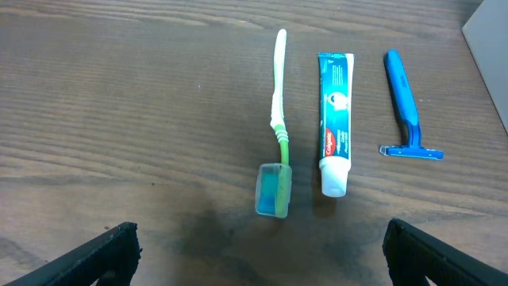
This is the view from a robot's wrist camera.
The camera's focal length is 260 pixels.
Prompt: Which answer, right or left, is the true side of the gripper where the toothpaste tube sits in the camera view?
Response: right

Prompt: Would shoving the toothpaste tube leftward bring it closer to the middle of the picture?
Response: yes

